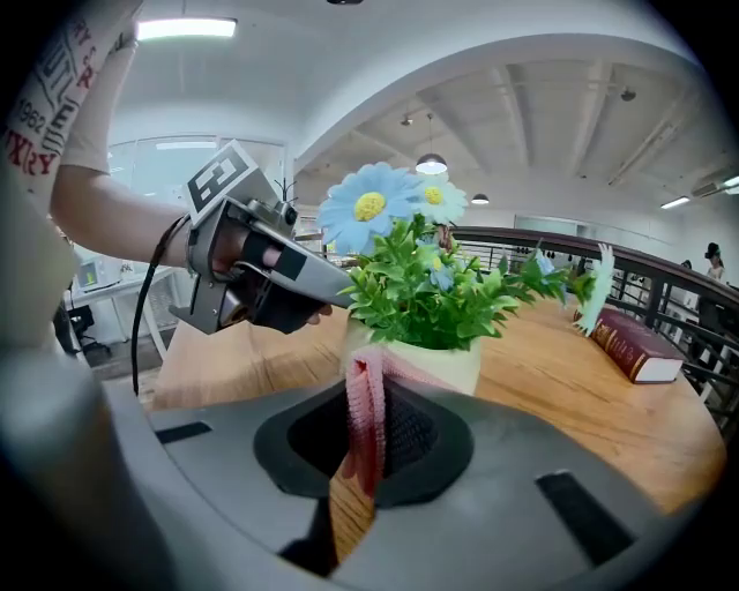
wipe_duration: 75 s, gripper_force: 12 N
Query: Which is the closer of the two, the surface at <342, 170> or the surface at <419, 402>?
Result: the surface at <419, 402>
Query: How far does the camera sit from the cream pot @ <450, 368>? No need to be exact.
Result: 10 centimetres
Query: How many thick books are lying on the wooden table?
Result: There is one thick book on the table.
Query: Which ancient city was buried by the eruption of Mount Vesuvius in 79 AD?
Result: Pompeii was buried by the eruption of Mount Vesuvius in 79 AD.
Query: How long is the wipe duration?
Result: The wipe duration is 75 s.
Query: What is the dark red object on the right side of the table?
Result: It is a thick hardcover book.
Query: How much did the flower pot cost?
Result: I can't tell what the flower pot cost from a photo.
